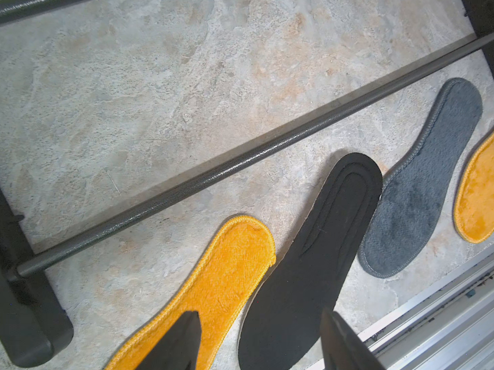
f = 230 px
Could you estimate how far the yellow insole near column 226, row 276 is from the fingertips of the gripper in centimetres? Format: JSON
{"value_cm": 12.6}
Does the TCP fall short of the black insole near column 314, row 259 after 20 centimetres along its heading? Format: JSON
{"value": false}
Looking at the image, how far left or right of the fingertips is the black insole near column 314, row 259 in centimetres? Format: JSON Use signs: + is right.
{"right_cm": 5.4}
